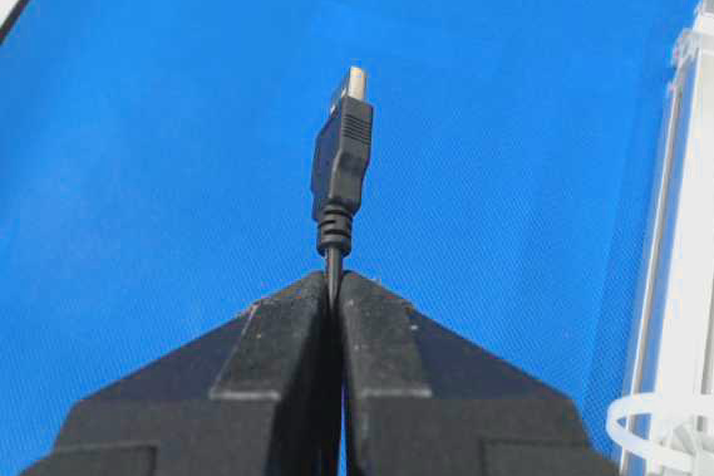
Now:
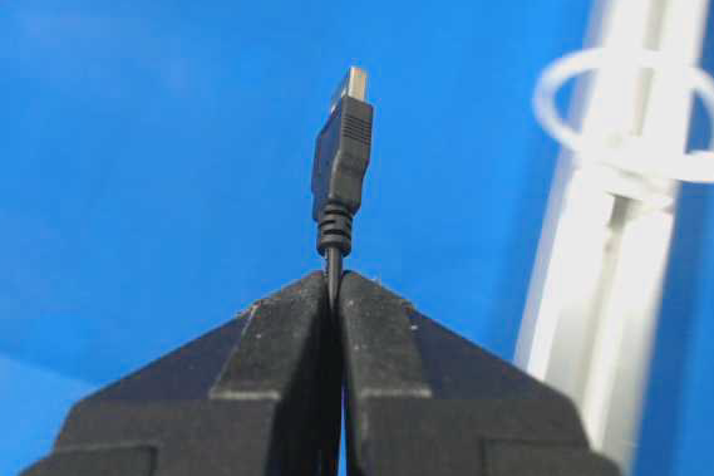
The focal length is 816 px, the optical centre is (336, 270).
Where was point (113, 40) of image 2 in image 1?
[129, 272]
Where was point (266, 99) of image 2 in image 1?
hidden
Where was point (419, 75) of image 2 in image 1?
[463, 322]
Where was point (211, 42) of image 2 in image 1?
[236, 276]
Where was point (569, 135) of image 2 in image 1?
[642, 448]
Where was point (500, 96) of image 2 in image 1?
[552, 348]
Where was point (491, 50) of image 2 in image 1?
[541, 292]
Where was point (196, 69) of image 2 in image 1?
[218, 309]
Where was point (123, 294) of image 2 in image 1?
out of view
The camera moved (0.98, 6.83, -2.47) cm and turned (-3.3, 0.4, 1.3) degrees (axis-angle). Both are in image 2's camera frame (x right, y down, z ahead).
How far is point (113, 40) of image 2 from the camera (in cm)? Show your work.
Same point in image 1: (129, 272)
Lens distortion: small
With the camera's turn undone = (129, 272) rotated by (3.3, -0.4, -1.3) degrees = (122, 230)
Parallax in y = 230 - 40 = 190 px
Pixels from centre = 230 - 270 = -40 px
Depth = (focal length * move down - pixels from centre * move ahead) / parallax = (816 * 6.83 - (-40) * (-2.47)) / 190 = (5573.28 - 98.8) / 190 = 5474.48 / 190 = 28.8 cm
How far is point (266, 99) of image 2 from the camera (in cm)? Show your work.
Same point in image 1: hidden, so can't triangulate
Depth by eye ~ 27.9 cm
